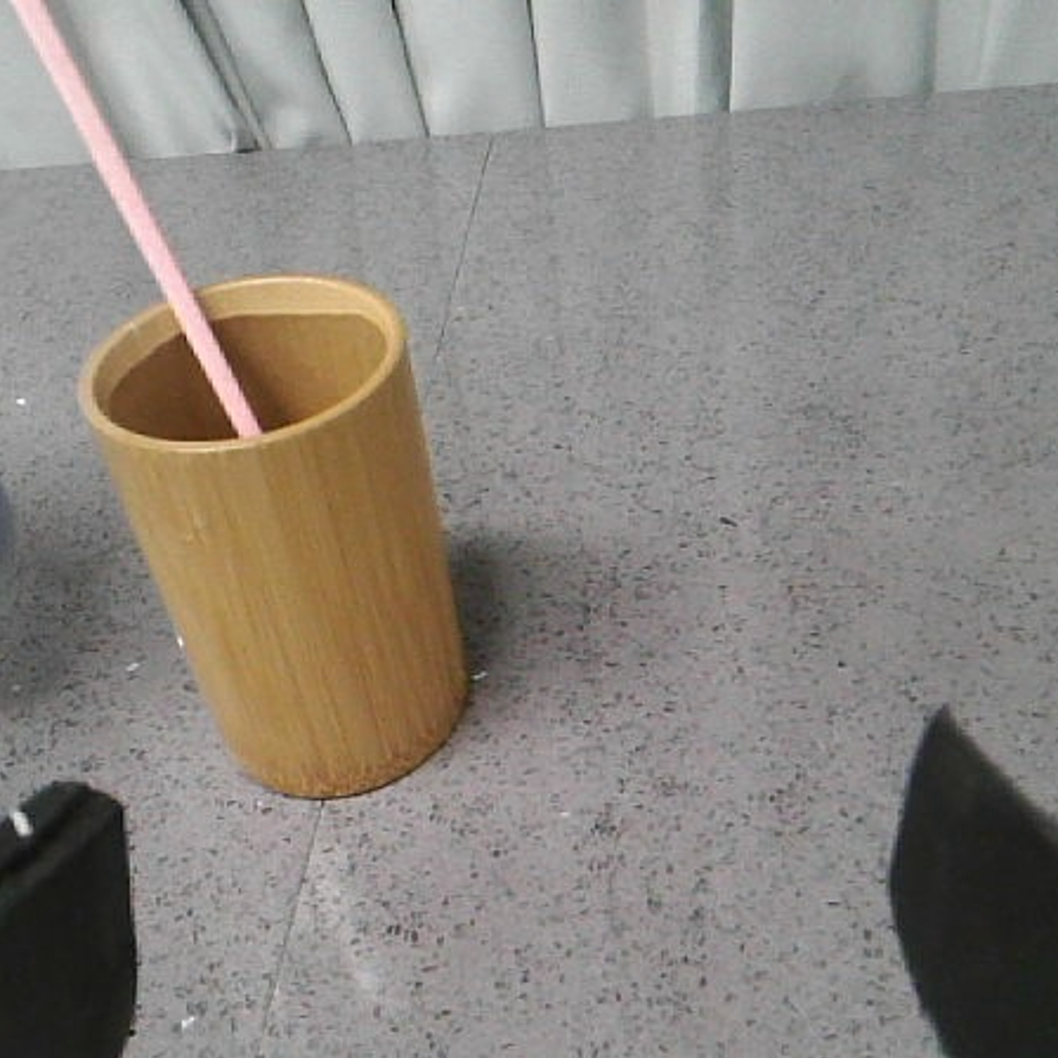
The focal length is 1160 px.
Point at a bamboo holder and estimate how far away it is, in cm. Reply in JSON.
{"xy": [291, 544], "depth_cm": 28.1}
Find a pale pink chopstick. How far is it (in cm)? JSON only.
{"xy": [166, 265], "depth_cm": 30.7}
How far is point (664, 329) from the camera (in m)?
0.515
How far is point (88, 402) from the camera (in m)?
0.282
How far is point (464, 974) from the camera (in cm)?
29.9
